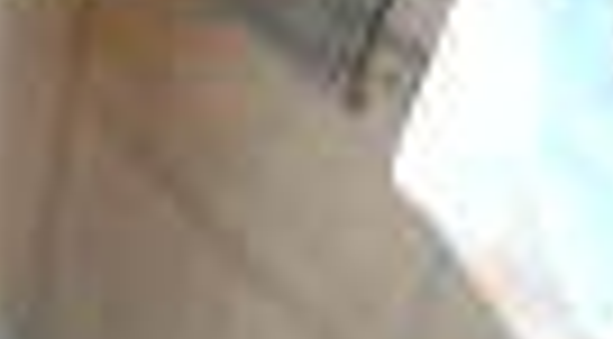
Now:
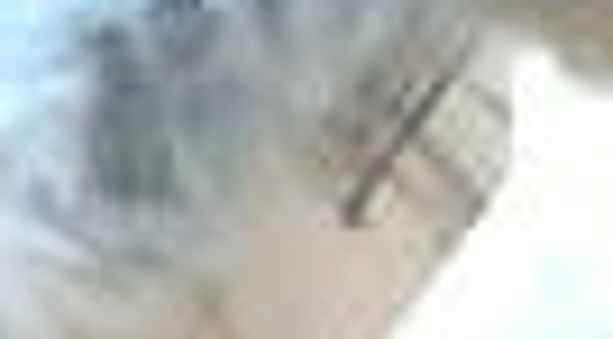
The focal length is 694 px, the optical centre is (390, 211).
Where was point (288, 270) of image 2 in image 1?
[300, 192]
